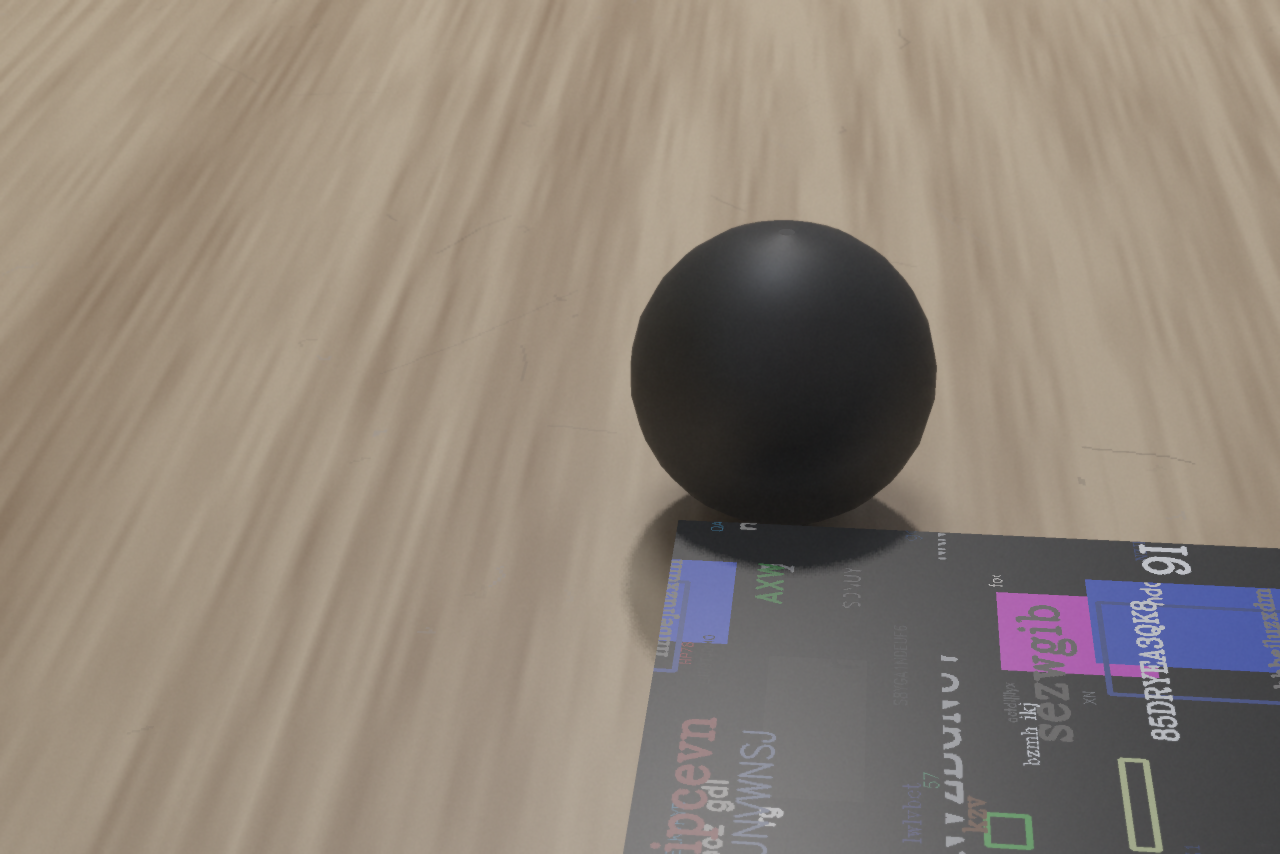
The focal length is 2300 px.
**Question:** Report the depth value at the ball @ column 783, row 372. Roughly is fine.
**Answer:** The depth is 30 cm.

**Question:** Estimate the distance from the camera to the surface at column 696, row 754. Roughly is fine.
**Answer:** I'd estimate 26 cm.

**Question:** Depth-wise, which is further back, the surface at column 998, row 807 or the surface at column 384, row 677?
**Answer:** The surface at column 384, row 677 sits farther back.

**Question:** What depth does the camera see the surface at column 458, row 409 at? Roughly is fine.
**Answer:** Close to 36 cm.

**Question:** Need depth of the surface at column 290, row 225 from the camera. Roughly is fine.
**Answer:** About 42 cm from the camera.

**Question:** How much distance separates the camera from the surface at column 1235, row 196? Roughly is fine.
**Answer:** The camera is 43 cm from the surface at column 1235, row 196.

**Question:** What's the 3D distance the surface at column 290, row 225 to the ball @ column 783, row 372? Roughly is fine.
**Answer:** approx 15 cm

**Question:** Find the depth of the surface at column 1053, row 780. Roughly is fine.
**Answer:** Around 25 cm.

